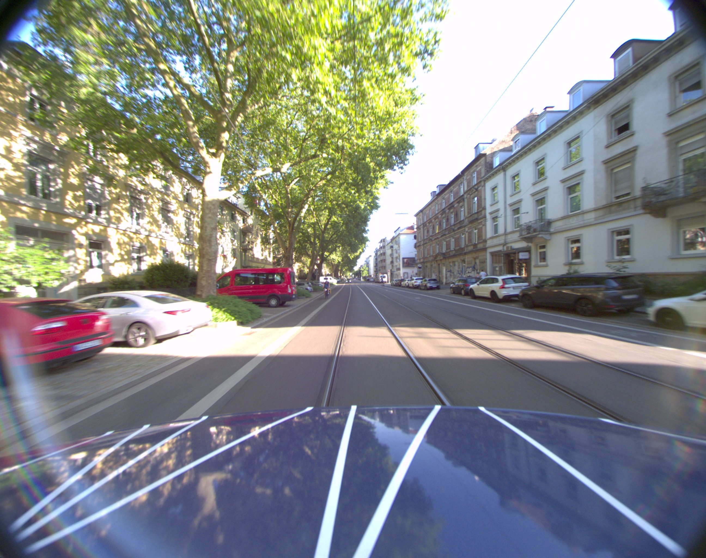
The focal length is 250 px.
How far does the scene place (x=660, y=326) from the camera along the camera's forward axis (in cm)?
744

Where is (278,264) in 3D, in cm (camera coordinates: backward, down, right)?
(-6007, -419, -1836)

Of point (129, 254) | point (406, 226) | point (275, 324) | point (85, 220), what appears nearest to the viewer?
point (275, 324)

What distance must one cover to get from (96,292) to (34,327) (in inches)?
639

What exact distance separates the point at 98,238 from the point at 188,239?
10072mm

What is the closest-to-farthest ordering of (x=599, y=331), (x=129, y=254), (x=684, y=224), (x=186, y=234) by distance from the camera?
(x=599, y=331) < (x=684, y=224) < (x=129, y=254) < (x=186, y=234)

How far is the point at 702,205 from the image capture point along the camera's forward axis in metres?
10.6

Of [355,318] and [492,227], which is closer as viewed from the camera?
[355,318]

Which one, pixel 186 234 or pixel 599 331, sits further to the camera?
pixel 186 234

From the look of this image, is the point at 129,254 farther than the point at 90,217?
Yes

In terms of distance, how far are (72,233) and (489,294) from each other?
82.1 feet

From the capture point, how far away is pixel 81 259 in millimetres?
14626

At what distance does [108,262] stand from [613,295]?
2751 cm

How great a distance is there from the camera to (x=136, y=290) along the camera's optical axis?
1571 cm

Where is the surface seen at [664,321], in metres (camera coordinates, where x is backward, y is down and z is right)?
(-7.36, 1.19, 9.20)

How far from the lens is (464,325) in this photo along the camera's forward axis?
8.27 meters

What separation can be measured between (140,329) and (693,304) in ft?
47.6

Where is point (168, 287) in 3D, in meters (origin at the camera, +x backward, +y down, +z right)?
(-18.02, 0.43, -13.54)

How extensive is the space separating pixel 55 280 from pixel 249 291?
7.73 meters

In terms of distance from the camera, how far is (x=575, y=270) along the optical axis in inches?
660

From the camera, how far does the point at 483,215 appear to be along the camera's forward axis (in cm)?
2817

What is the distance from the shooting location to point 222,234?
33338mm

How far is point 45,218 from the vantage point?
12.9m
